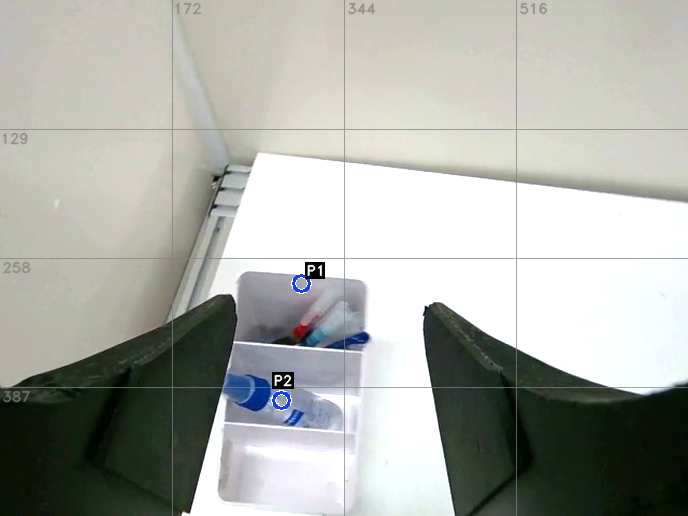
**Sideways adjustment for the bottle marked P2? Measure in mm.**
left by 40 mm

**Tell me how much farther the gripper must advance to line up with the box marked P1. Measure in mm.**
103 mm

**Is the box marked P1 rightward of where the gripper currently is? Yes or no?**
no

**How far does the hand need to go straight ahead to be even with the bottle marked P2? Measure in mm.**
33 mm

